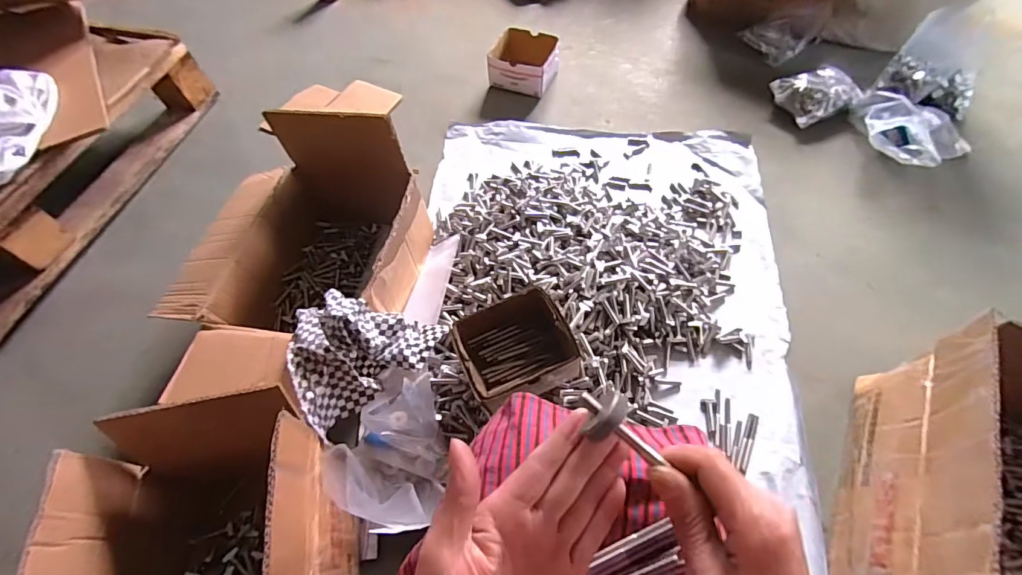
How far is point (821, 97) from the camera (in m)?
1.071
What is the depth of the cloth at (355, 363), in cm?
65.1
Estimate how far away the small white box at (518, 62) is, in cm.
118.1
